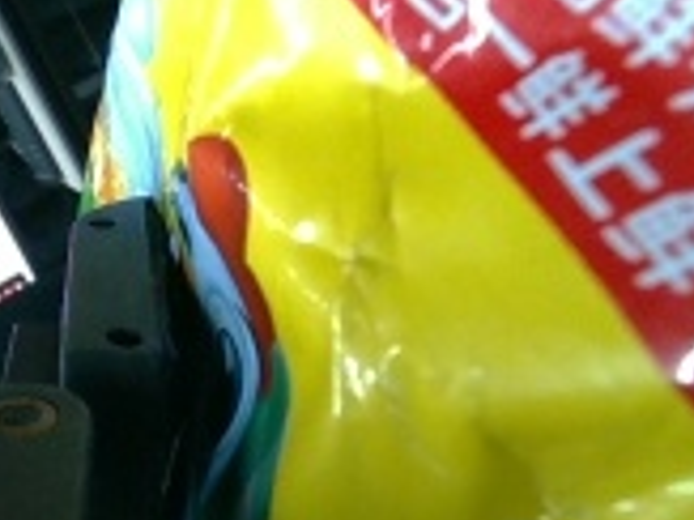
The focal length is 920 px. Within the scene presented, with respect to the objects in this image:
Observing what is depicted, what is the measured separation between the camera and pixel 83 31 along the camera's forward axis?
1.790 m

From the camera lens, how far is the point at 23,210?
1.668 metres

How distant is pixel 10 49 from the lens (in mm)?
1268

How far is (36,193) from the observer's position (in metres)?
1.701

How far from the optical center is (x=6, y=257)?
1.636 meters
